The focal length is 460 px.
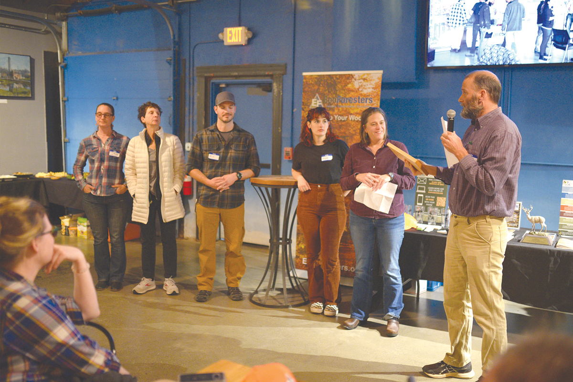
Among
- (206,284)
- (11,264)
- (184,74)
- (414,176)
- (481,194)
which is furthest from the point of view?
(184,74)

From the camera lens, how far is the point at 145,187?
408 cm

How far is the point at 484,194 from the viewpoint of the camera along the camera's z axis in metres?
2.38

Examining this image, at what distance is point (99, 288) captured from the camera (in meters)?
4.27

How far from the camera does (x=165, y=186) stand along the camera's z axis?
4113mm

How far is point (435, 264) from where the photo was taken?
11.5 ft

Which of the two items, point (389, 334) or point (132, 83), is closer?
point (389, 334)

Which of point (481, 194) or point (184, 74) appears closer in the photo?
point (481, 194)

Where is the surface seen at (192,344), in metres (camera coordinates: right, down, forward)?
(-0.65, 1.05, 3.14)

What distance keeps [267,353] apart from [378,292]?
142 centimetres

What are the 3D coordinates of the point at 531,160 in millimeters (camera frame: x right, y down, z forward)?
(2205, -273, 4109)

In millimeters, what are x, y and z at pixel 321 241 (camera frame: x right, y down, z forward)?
(281, 408, 3703)

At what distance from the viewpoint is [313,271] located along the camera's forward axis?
12.5 feet

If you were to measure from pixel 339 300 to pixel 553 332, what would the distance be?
11.3 ft

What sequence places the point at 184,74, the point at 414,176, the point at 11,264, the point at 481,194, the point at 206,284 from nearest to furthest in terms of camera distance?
1. the point at 11,264
2. the point at 481,194
3. the point at 414,176
4. the point at 206,284
5. the point at 184,74

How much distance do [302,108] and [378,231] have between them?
5.81 feet

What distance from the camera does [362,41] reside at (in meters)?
4.64

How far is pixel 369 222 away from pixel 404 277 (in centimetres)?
70

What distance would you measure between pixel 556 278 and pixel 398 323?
114cm

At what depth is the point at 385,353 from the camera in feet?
10.0

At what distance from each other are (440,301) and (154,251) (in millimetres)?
2678

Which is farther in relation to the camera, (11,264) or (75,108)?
(75,108)

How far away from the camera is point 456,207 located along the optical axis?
2523mm
